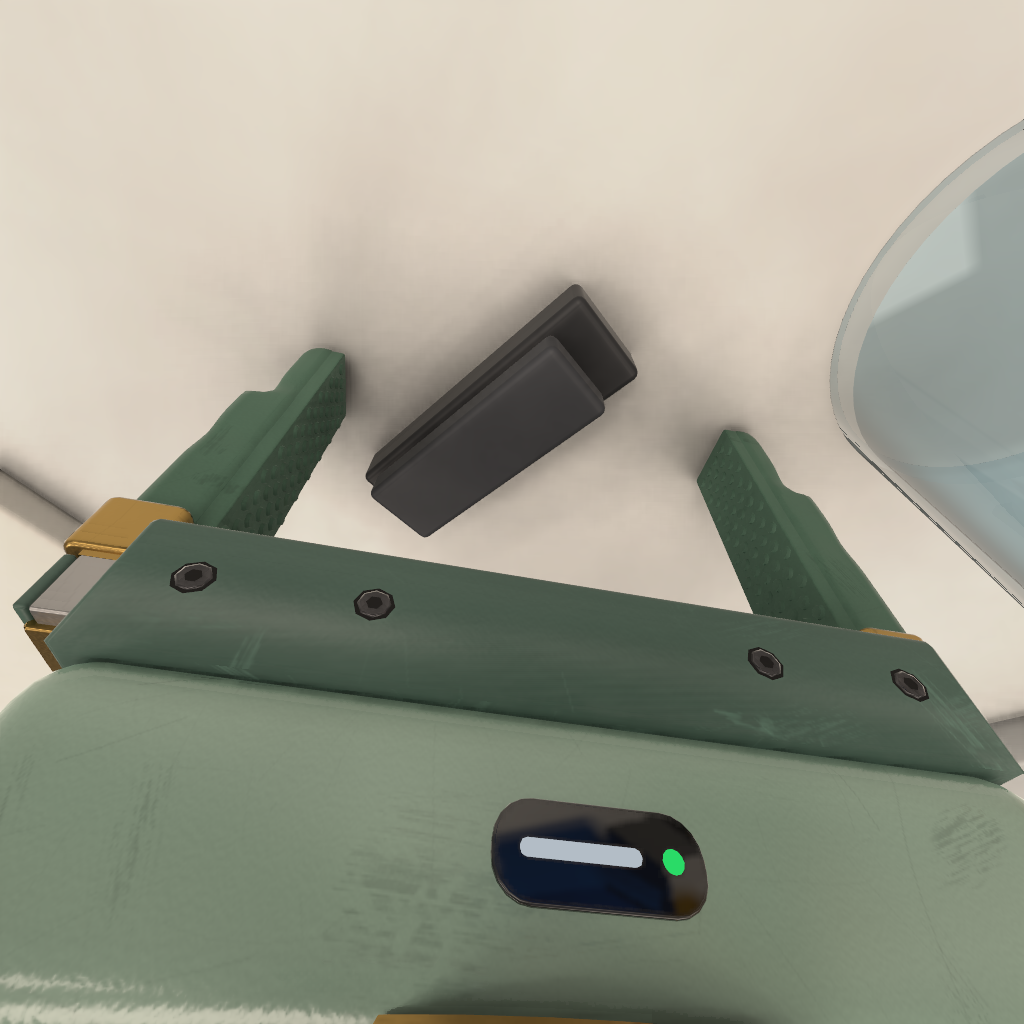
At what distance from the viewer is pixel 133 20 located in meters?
0.098

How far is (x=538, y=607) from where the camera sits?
0.212 feet

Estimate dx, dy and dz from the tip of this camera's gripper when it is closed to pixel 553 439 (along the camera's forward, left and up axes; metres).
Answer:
(-0.024, -0.004, -0.009)

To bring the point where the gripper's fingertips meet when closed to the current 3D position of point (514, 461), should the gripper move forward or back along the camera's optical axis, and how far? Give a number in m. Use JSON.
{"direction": "back", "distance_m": 0.019}

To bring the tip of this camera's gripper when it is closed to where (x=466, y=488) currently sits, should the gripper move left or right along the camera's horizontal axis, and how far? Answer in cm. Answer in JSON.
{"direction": "left", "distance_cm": 1.9}

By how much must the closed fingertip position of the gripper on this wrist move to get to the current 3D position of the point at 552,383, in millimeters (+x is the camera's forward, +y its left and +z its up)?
(-33, -3, 3)

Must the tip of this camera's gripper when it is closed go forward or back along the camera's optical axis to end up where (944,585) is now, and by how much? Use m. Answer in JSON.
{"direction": "forward", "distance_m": 0.039}

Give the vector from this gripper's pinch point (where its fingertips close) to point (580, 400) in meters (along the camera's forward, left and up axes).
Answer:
(-0.030, -0.010, 0.000)

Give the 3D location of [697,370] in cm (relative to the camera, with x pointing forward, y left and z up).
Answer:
(13.9, -5.2, 3.9)

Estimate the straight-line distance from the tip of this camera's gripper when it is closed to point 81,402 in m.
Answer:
0.136

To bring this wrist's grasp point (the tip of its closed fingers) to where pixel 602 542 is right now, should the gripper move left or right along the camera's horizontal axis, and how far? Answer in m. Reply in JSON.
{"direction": "right", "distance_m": 0.026}

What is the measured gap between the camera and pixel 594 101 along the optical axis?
0.341 feet

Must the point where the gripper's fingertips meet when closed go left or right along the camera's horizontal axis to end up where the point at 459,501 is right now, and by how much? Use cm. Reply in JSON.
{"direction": "left", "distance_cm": 2.1}

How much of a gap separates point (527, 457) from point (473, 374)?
28mm

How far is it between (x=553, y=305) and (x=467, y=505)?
57 mm

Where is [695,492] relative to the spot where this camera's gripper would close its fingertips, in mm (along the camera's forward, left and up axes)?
(15, -54, -21)

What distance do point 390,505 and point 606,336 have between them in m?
0.073

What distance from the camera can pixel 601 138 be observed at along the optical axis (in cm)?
10.8

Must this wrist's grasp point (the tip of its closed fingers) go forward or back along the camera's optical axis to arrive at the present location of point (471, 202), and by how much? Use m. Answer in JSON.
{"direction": "back", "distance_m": 0.034}

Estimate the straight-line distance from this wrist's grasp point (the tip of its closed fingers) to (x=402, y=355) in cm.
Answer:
4.2
